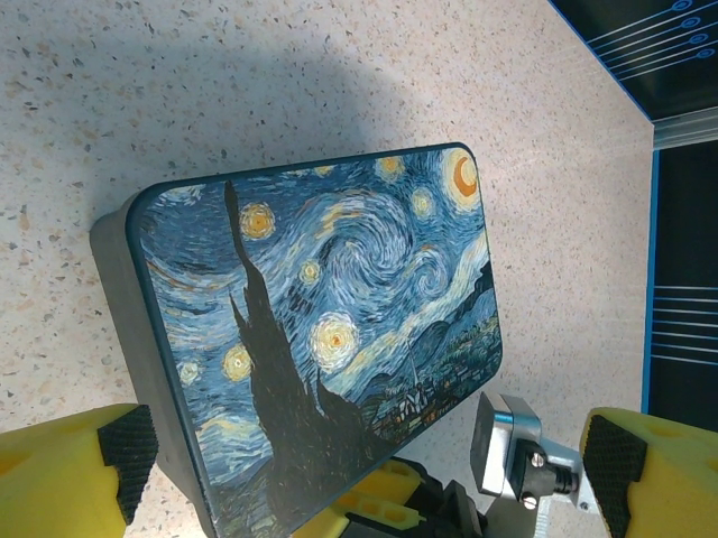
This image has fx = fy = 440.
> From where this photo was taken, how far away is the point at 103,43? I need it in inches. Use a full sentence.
The range from the camera to the point at 103,43 is 7.2 in.
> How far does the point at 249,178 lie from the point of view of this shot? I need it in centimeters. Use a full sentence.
The distance from the camera to the point at 249,178 is 14.5 cm.
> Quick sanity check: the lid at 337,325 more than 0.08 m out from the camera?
Yes
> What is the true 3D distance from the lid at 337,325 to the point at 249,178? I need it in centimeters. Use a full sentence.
The segment joining the lid at 337,325 and the point at 249,178 has a length of 6.4 cm.
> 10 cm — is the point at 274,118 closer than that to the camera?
No
